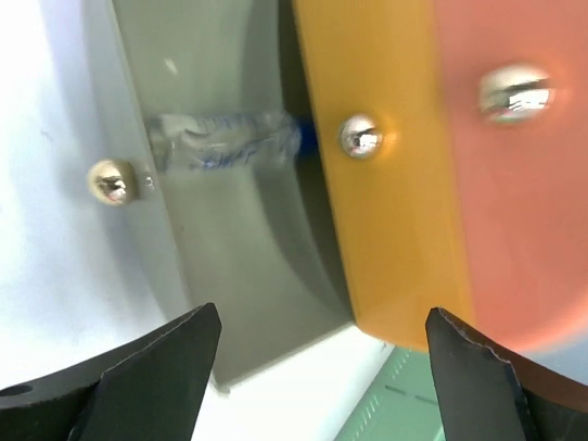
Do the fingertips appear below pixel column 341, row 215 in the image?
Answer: yes
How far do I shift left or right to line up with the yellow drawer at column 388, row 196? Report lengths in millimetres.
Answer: right by 31 millimetres
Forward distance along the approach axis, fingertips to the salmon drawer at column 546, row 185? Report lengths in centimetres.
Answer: 5.0 centimetres
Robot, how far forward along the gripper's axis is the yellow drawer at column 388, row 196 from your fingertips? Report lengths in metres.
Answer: 0.089 metres
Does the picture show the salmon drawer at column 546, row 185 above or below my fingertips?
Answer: above
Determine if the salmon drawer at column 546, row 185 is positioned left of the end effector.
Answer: no
